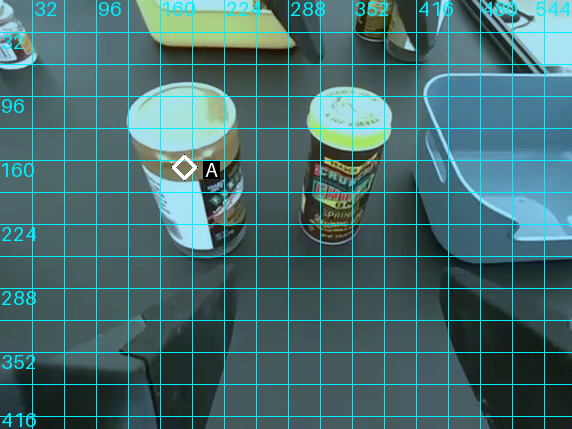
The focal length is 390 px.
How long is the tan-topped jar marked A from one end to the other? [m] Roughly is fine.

0.12 metres

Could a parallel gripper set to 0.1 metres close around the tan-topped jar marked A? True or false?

true

